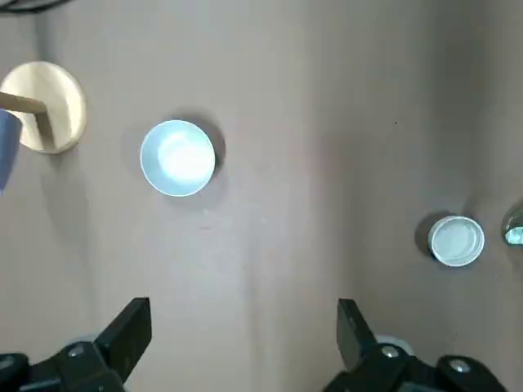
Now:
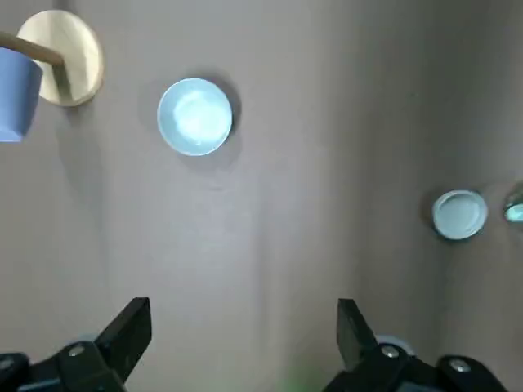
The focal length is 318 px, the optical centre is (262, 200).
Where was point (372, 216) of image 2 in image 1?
[366, 247]
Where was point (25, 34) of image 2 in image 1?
[8, 87]
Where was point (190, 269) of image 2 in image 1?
[182, 312]
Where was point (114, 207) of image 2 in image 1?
[101, 252]
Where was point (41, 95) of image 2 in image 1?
[23, 144]
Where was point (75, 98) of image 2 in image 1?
[58, 145]
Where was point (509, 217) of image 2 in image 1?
[508, 241]
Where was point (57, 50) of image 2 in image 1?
[40, 100]
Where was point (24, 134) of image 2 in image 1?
[2, 189]
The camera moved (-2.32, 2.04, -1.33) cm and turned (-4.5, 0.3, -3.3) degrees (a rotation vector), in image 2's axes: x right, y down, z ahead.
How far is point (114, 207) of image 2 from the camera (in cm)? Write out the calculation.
Match in image 1: (101, 252)
Lens distortion: small
With the camera's turn undone = (101, 252) rotated by (4.5, -0.3, 3.3) degrees = (98, 217)
Parallax in x = 98 − 114 = -16 px
Pixels from centre = 98 − 262 = -164 px
Depth = (focal length × move right − pixels from centre × move ahead) ÷ parallax = (318 × (-2.32) − (-164) × (-1.33)) ÷ (-16) = (-737.76 − 218.12) ÷ (-16) = -955.88 ÷ (-16) = 59.7 cm
